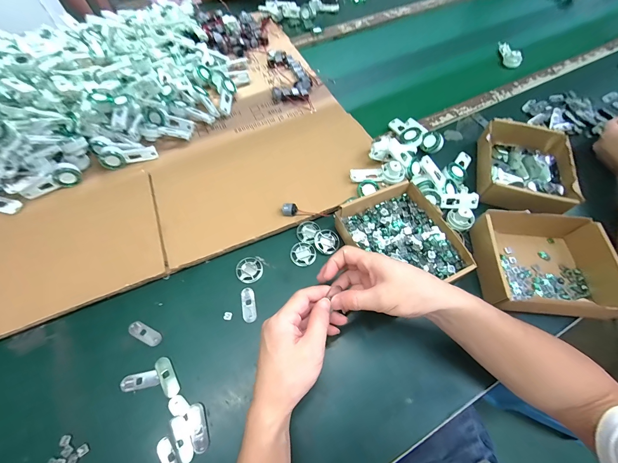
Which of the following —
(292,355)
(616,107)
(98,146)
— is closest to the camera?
(292,355)

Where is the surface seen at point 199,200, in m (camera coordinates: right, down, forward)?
(-0.191, -0.054, 0.478)

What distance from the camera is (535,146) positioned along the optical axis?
52.9cm

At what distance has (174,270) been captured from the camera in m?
0.409

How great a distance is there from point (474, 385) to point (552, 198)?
313 mm

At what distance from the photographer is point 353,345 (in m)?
0.374

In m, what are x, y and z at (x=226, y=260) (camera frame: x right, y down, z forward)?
(-0.128, 0.046, 0.429)

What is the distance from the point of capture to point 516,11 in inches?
36.10

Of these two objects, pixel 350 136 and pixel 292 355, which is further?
pixel 350 136

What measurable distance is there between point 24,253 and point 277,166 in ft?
1.405

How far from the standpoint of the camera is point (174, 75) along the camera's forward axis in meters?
0.597

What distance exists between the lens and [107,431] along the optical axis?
32.7 cm

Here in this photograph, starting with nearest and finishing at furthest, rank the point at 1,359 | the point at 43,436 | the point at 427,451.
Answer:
the point at 43,436, the point at 1,359, the point at 427,451

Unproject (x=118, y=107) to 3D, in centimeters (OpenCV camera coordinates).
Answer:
(-37.3, -24.4, 53.9)

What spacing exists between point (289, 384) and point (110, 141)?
0.543 metres

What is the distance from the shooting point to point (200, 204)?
474 millimetres

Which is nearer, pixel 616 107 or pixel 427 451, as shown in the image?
pixel 427 451

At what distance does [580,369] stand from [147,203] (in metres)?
0.637

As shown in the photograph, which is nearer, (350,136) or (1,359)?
(1,359)

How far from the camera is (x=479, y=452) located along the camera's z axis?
17.48 inches

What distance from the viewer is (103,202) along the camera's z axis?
479 mm

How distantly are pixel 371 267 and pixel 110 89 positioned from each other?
2.073 feet

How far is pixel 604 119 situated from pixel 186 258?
2.832 feet
